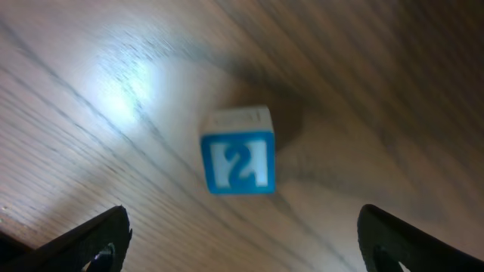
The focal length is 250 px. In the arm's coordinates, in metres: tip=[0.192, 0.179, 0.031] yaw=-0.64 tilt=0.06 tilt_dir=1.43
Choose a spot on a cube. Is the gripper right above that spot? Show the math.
Cube: pixel (237, 131)
Where the gripper would land: (240, 198)
Error right in the image ≈ -0.001 m
Error up in the image ≈ 0.032 m
Image right, in the arm's axes = (cos(yaw), sin(yaw)) = (cos(-0.64), sin(-0.64)) = (0.802, -0.597)
Image up, in the arm's axes = (-sin(yaw), cos(yaw)) = (0.597, 0.802)
Move = error right × image right + error up × image up = -0.001 × (0.802, -0.597) + 0.032 × (0.597, 0.802) = (0.018, 0.026) m
Target = tip + move = (0.192, 0.179) + (0.018, 0.026) = (0.210, 0.205) m
Distance to move = √(0.018² + 0.026²) = 0.032 m
Lined up (within 0.02 m)? 0.032 ≥ 0.02, so no
